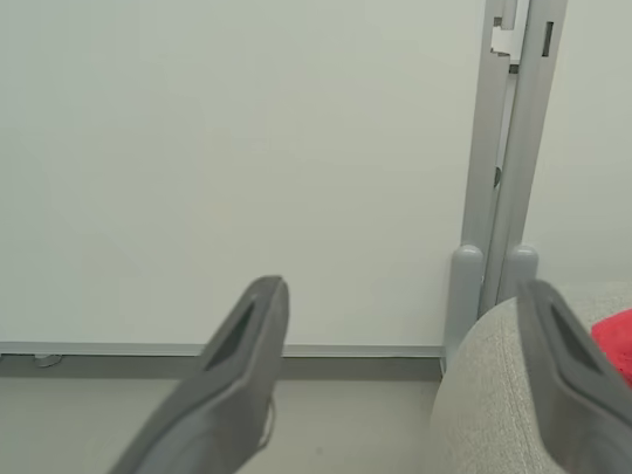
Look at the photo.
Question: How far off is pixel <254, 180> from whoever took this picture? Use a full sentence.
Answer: From the lens, pixel <254, 180> is about 67.5cm away.

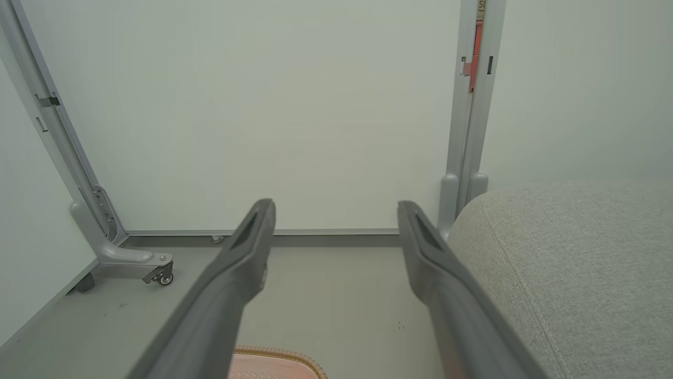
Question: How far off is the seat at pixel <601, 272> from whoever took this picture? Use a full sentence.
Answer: From the lens, the seat at pixel <601, 272> is about 29.7cm away.

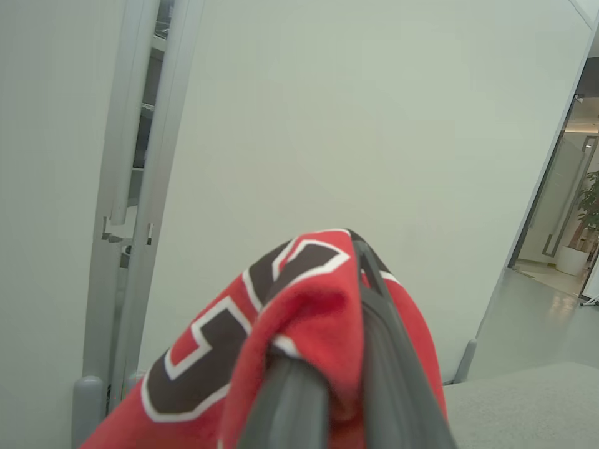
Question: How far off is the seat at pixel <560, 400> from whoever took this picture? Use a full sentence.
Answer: From the lens, the seat at pixel <560, 400> is about 47.2cm away.

